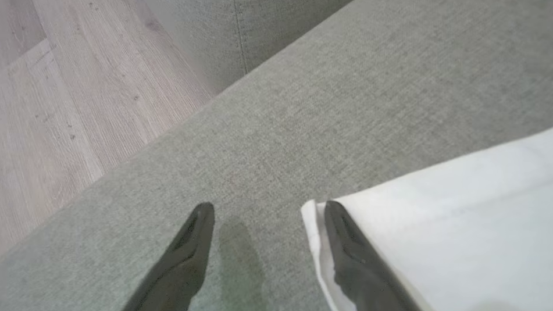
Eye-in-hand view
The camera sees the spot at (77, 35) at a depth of 701 mm.
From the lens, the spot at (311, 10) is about 258 mm away.
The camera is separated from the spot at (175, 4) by 286 mm.
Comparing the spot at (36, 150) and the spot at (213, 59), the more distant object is the spot at (36, 150).
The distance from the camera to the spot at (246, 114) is 142 mm.
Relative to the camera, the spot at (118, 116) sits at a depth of 594 mm.
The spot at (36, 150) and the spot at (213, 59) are 546 mm apart.
